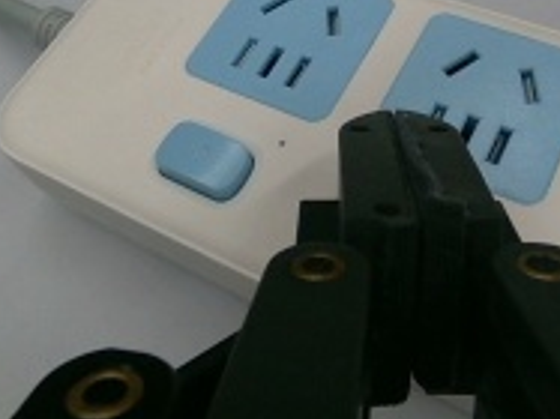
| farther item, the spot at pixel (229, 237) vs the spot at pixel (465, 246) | the spot at pixel (229, 237) |
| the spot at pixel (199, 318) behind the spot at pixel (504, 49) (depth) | 2.2 centimeters |
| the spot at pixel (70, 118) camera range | 13.6 centimeters |
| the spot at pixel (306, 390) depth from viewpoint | 5.8 centimeters |
